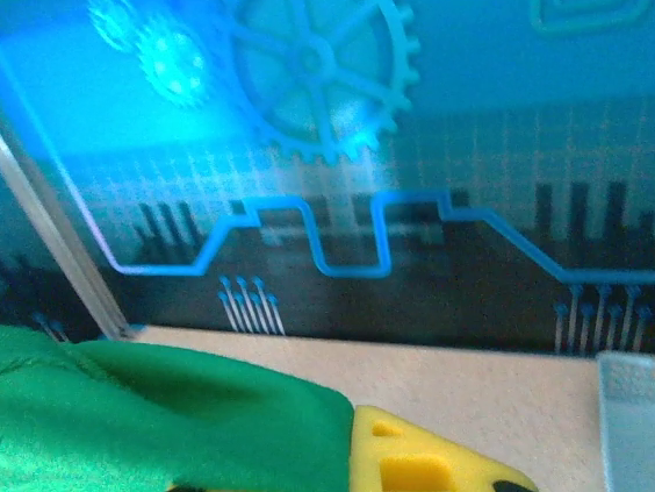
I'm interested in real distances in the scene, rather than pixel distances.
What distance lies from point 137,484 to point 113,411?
0.013m

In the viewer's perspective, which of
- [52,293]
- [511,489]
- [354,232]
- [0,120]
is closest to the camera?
[511,489]

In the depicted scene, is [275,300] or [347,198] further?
[275,300]

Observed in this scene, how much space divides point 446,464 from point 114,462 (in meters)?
0.050

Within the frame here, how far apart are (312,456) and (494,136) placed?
22.91 inches

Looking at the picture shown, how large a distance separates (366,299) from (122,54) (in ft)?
1.780

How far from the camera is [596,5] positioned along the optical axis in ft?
1.561

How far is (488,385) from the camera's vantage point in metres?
0.691

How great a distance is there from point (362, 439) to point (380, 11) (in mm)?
571

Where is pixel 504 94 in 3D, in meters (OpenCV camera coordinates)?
(0.216, -0.184, 0.552)

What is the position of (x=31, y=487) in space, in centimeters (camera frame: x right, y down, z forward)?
(-4.9, 4.0, 7.4)

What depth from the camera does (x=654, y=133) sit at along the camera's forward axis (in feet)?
1.700

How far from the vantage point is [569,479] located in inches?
21.38

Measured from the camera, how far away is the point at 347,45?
583 mm

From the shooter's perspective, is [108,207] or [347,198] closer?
[347,198]

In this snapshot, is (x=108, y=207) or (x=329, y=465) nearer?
(x=329, y=465)

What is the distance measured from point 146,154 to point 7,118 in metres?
0.286

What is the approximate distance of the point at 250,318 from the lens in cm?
91.6

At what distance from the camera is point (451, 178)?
631mm

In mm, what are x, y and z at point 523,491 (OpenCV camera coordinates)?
(26, 33, 59)

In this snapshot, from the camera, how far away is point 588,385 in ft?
2.137

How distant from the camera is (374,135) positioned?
63.4cm

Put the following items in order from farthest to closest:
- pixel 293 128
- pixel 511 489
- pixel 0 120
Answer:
pixel 0 120, pixel 293 128, pixel 511 489
